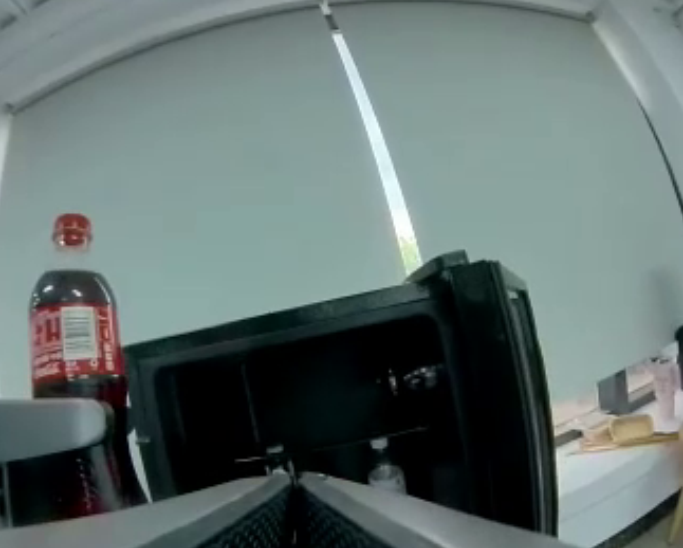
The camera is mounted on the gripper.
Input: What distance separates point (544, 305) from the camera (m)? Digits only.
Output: 1.162
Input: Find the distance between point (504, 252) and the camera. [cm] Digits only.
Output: 118.8
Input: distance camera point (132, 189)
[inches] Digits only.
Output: 43.6
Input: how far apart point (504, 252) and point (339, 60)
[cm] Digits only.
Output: 107.6
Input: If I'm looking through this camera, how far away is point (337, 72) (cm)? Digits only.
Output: 130.3
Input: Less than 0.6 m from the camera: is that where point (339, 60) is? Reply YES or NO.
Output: NO
